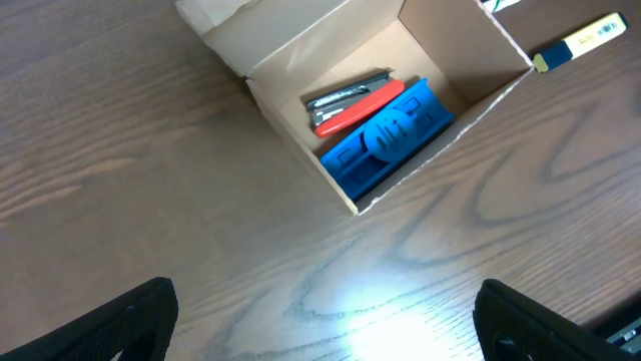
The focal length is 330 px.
What's the as-the-crow-flies distance from the surface at (341, 116) to the surface at (310, 275) in centimetres? A rough figure will do.

16 centimeters

How far does the camera sit from the surface at (341, 116) in centimetres? A rough figure will do.

33 centimeters

How long would a straight line from the surface at (540, 256) to the red stapler at (345, 92) be in centimetres? A rough figure will do.

27 centimeters

What's the distance between the surface at (562, 193) and the surface at (302, 192) in centimetres? A rough figure will do.

29 centimeters

